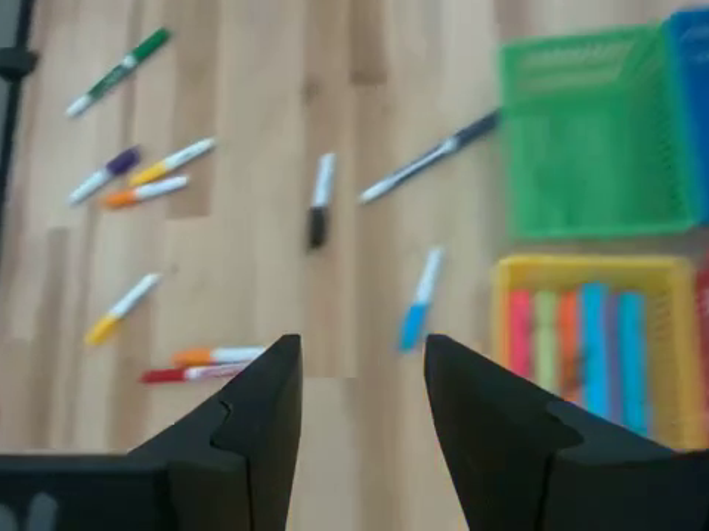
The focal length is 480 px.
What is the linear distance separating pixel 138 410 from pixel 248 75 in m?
0.329

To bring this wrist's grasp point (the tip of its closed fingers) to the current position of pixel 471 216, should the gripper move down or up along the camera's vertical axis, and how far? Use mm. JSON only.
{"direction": "up", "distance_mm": 60}

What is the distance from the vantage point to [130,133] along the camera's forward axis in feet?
1.530

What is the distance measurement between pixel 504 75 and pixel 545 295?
6.53 inches

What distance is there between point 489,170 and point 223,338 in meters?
0.266

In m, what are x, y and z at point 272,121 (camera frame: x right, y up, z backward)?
(-0.078, 0.135, -0.446)

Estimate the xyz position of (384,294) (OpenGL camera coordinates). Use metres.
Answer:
(0.024, -0.024, -0.397)

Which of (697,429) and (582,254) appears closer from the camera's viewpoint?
(697,429)

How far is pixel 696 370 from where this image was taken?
0.306 meters

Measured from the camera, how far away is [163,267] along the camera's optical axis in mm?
430

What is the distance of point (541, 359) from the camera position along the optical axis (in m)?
0.354

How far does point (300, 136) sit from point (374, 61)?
0.097 meters

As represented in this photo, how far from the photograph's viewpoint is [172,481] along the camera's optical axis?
36 mm

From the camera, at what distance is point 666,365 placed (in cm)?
32.8

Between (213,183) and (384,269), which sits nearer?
(384,269)

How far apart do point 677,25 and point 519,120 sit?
0.117m

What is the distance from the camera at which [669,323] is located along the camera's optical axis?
0.324 m

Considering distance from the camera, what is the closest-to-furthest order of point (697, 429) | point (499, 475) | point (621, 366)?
1. point (499, 475)
2. point (697, 429)
3. point (621, 366)

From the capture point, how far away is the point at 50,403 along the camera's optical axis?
41.7 centimetres

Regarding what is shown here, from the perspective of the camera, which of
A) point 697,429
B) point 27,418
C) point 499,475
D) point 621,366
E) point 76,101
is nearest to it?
point 499,475

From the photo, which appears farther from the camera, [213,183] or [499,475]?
[213,183]

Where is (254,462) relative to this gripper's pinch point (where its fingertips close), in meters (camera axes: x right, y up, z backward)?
(-0.015, -0.006, 0.048)

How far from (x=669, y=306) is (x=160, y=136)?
17.55 inches

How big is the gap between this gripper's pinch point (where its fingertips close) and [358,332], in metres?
0.286

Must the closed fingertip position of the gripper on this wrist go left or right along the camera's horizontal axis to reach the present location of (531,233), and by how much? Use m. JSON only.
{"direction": "right", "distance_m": 0.117}

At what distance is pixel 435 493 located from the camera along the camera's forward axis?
0.360m

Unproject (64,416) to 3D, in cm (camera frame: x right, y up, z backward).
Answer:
(-26.3, -13.7, -41.2)
